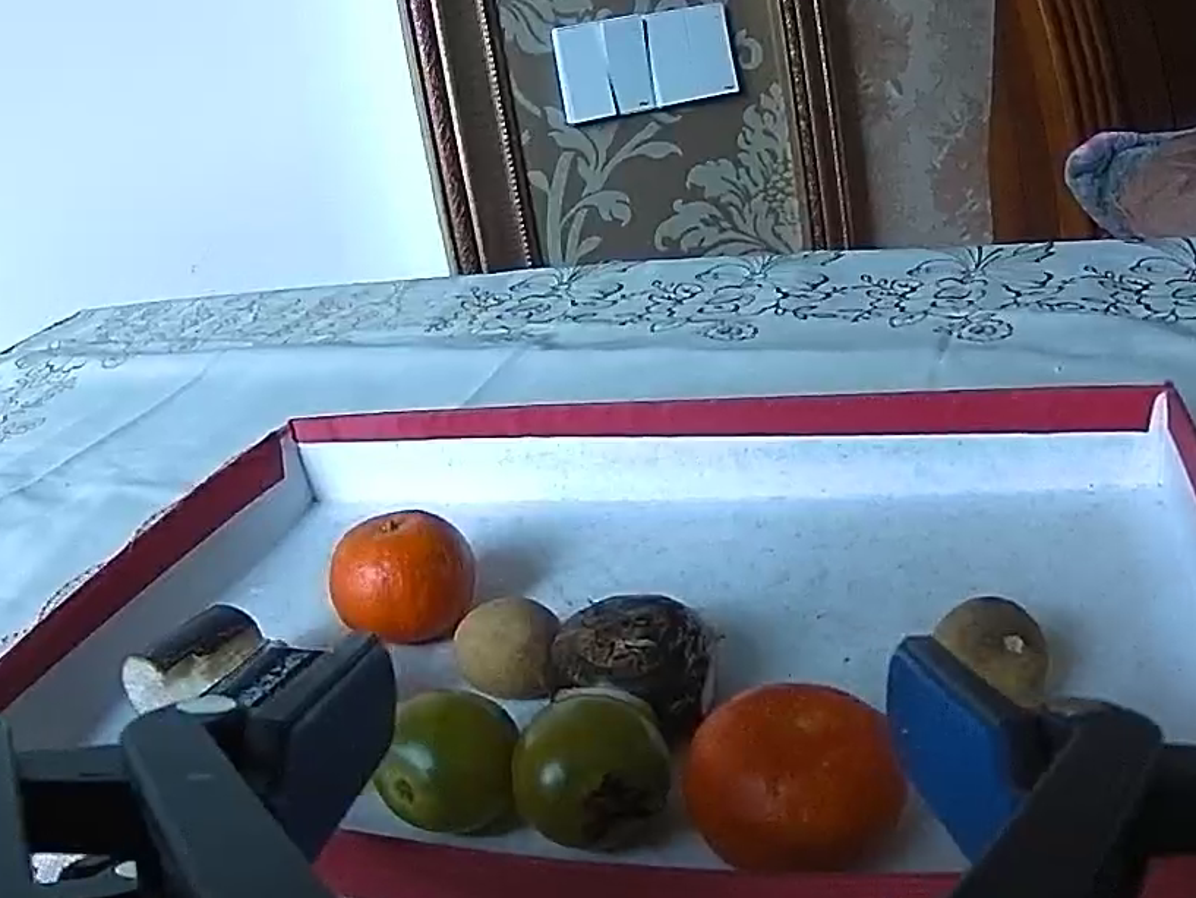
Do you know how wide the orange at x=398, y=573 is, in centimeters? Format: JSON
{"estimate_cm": 4.3}
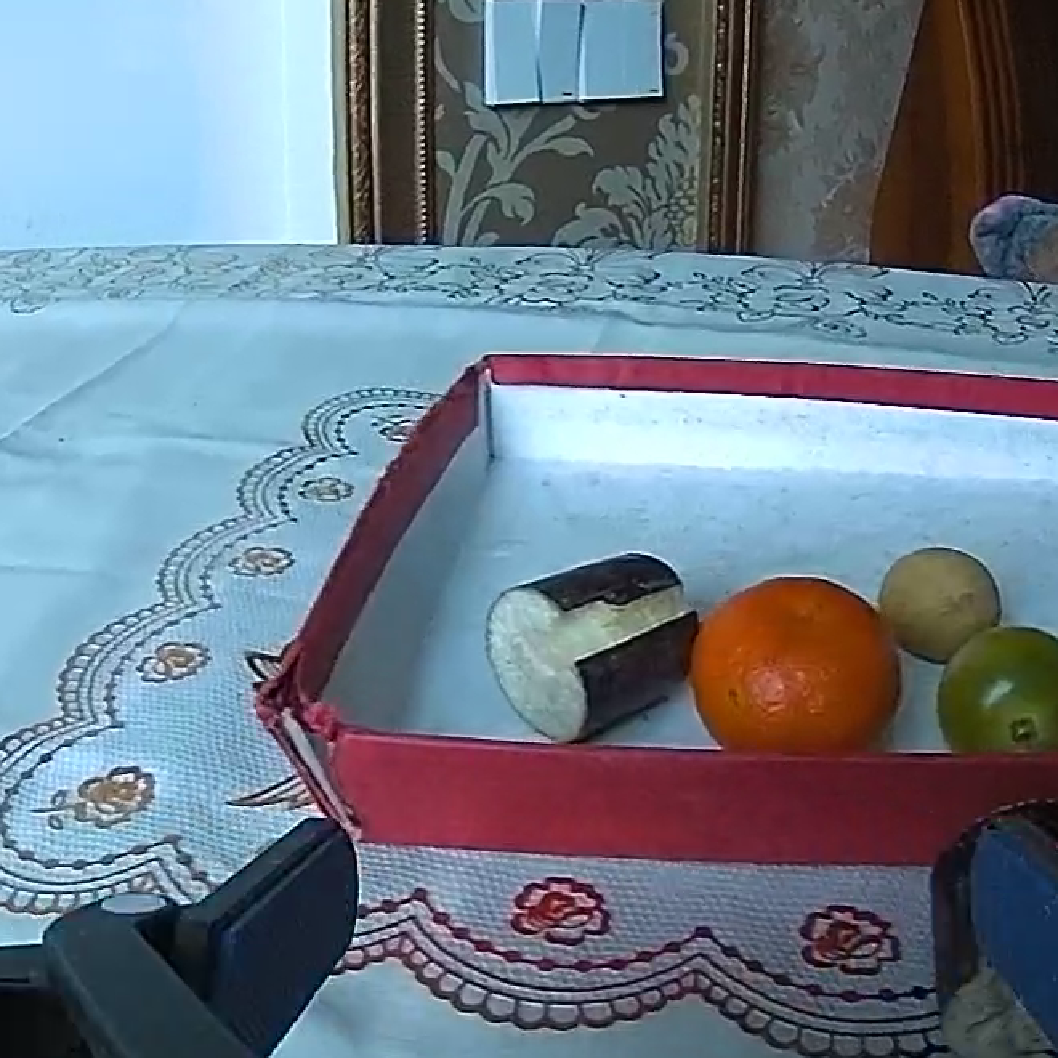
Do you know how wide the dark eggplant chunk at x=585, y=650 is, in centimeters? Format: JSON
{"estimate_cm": 4.4}
